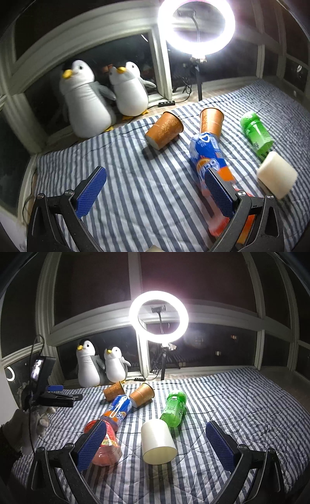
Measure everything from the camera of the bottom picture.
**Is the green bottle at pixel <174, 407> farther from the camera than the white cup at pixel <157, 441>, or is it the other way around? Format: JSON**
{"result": "green bottle"}

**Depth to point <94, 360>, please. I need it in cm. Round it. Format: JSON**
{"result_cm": 60}

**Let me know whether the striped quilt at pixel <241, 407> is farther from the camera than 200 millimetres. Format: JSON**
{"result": true}

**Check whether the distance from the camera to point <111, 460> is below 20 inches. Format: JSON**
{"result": true}

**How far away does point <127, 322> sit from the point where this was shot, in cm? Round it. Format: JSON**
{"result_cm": 57}

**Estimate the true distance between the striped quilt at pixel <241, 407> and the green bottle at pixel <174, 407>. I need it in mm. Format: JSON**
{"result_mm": 275}

